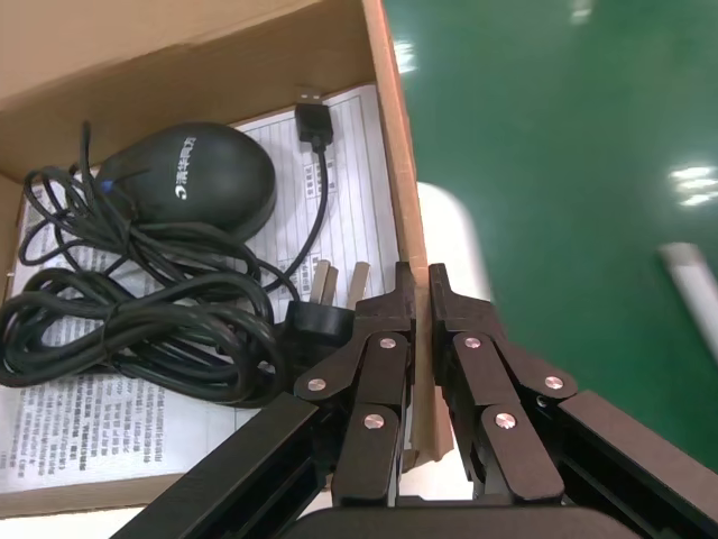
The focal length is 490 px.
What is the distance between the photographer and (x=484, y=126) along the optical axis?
41.2 centimetres

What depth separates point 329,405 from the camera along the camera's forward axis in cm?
9.9

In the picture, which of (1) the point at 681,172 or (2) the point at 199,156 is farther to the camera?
(1) the point at 681,172

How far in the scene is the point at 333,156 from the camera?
241mm

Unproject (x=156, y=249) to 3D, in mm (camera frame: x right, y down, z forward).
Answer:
(-85, -8, 212)

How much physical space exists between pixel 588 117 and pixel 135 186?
0.361 meters

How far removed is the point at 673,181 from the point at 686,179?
0.036 ft

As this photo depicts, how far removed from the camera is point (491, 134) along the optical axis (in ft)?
1.339

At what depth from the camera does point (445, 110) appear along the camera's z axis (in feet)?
1.375

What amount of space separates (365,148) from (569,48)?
308mm

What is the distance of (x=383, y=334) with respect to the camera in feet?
0.394

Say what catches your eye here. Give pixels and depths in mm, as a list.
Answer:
- white leaflet [84,432]: 231 mm
- black mouse [189,180]: 215 mm

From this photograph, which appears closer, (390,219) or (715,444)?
(390,219)

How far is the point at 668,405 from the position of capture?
0.323m

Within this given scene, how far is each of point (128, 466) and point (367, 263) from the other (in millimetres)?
137

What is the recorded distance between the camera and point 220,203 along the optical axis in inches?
8.44

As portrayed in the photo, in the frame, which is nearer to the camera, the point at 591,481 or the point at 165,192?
the point at 591,481

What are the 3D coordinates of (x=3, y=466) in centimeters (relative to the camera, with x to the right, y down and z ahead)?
(-16.7, 9.3, 24.1)
